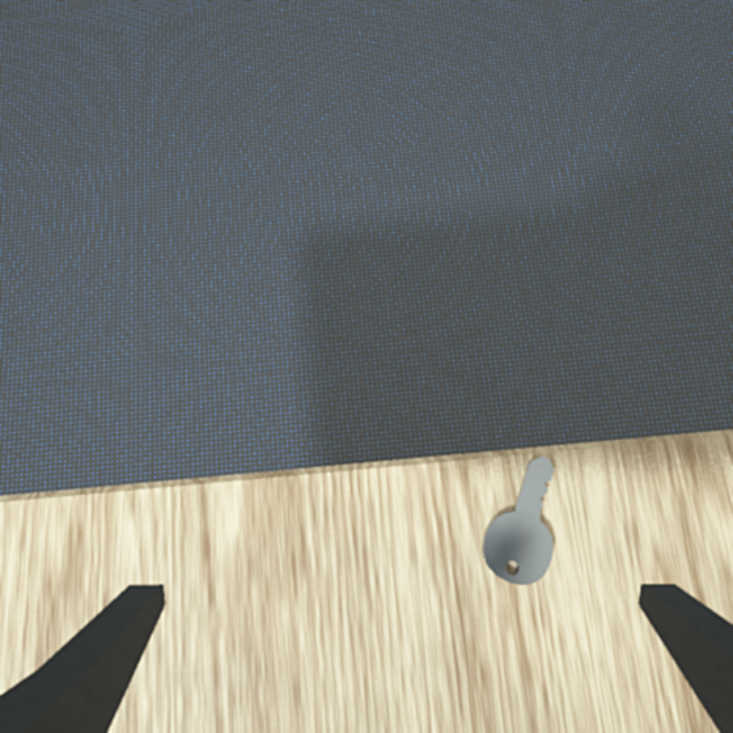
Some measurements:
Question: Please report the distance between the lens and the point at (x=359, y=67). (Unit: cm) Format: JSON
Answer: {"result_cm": 124.6}

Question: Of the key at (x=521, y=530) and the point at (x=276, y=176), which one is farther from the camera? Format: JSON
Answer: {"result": "point at (x=276, y=176)"}

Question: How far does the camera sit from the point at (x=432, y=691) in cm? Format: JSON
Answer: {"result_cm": 14.6}

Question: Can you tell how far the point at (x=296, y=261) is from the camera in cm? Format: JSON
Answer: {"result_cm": 114.9}

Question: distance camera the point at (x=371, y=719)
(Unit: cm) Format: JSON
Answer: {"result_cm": 14.5}

